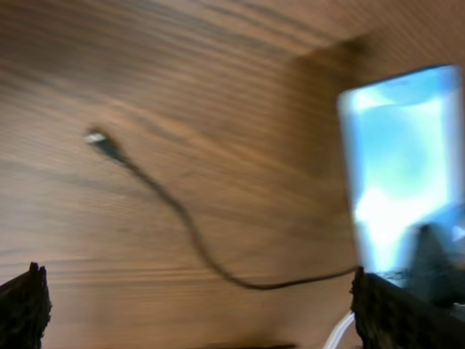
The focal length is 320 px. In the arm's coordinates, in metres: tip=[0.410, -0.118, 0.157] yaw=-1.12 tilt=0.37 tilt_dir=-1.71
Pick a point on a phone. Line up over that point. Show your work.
Phone: pixel (400, 111)
Where the gripper would land: (129, 86)
Error right in the image ≈ 0.162 m
Error up in the image ≈ -0.005 m
Image right, in the arm's axes = (cos(yaw), sin(yaw)) = (cos(-1.12), sin(-1.12)) = (0.436, -0.900)
Image up, in the arm's axes = (-sin(yaw), cos(yaw)) = (0.900, 0.436)
Move = error right × image right + error up × image up = 0.162 × (0.436, -0.900) + (-0.005) × (0.900, 0.436) = (0.066, -0.148) m
Target = tip + move = (0.410, -0.118) + (0.066, -0.148) = (0.476, -0.266) m
Distance to move = √(0.066² + (-0.148)²) = 0.162 m
Lined up to begin with (within 0.02 m)? 0.162 ≥ 0.02, so no
